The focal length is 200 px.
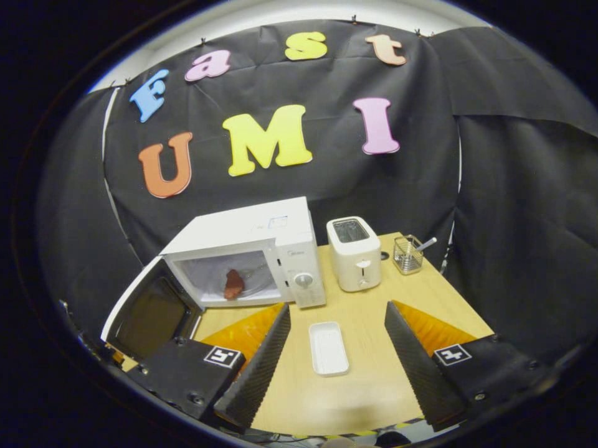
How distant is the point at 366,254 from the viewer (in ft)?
1.58

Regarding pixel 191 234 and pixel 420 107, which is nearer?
pixel 191 234

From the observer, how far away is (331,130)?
73.6cm

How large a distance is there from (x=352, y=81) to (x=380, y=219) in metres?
0.75

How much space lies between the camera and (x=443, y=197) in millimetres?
793

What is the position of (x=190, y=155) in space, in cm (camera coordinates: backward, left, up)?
(-76.0, 50.8, 34.8)

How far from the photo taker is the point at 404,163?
0.76 m

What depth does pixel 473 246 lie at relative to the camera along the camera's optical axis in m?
0.71

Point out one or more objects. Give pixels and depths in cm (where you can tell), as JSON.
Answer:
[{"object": "small white dish", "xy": [327, 348], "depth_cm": 36.6}, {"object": "wire holder", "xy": [408, 254]}, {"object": "white toaster", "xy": [354, 254], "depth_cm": 48.2}, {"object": "microwave oven", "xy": [252, 249], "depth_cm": 44.6}]

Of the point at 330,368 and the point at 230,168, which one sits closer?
the point at 330,368

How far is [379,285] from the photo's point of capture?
1.771 feet

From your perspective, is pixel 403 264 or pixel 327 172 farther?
pixel 327 172

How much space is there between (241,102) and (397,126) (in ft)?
2.27

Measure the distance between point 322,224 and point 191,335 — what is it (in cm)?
73.0

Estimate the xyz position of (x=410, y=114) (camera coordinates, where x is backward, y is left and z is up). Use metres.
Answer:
(-0.658, -0.468, 0.568)

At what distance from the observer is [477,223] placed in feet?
2.16

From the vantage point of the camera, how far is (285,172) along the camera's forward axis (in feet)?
2.68

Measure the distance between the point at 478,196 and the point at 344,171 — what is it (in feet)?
2.13
